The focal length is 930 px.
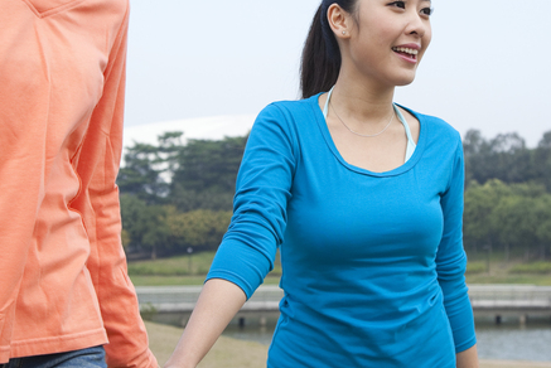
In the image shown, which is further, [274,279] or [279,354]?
[274,279]

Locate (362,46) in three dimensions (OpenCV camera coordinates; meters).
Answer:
(0.20, -0.32, 2.14)

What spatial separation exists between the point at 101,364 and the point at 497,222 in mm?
72343

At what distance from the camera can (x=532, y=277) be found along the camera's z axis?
65.7 m

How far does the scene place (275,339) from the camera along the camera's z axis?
207cm

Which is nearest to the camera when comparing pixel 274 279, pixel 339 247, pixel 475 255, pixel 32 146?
pixel 32 146

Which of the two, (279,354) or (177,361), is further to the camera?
(279,354)

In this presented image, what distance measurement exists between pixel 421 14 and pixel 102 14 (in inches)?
29.8

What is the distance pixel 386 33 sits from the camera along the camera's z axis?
211cm

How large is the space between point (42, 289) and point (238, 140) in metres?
68.3

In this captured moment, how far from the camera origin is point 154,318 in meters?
37.2

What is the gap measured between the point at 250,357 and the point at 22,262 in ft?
59.0

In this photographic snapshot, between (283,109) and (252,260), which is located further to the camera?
(283,109)

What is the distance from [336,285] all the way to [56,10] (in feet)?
2.62

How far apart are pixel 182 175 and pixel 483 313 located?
3453 centimetres

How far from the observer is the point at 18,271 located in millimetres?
1595

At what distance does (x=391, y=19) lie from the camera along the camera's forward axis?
6.96 feet

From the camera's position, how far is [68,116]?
5.59 feet

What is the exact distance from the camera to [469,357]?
223 cm

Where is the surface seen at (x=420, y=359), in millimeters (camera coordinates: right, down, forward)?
(316, 381, 2020)

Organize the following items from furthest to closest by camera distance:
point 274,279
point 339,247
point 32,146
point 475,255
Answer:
point 475,255 > point 274,279 > point 339,247 > point 32,146

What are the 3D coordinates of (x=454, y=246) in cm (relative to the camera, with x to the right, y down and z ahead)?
(43, 15, 221)

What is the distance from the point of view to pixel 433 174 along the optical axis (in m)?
2.11
